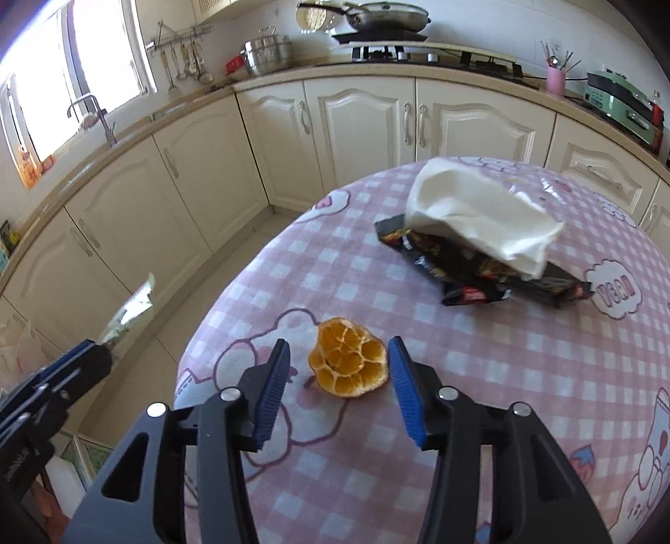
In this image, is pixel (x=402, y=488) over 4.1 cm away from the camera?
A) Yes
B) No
A)

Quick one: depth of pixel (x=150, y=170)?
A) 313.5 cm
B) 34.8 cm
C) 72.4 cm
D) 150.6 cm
C)

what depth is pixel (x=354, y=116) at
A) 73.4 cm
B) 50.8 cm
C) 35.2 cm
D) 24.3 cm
A)

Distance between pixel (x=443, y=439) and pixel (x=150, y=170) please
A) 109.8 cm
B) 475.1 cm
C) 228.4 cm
A)

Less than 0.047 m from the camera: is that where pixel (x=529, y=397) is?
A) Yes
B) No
B)

